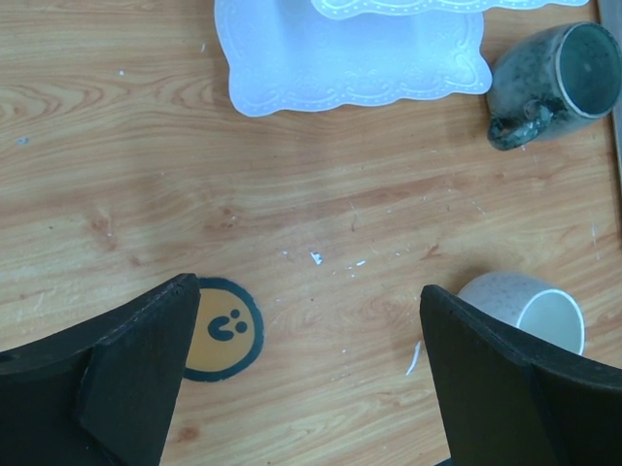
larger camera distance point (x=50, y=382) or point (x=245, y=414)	point (x=245, y=414)
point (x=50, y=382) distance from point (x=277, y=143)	300 mm
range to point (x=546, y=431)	68 mm
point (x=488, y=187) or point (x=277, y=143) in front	point (x=277, y=143)
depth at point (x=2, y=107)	284 mm
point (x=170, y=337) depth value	120 mm
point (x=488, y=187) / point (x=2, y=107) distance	414 mm
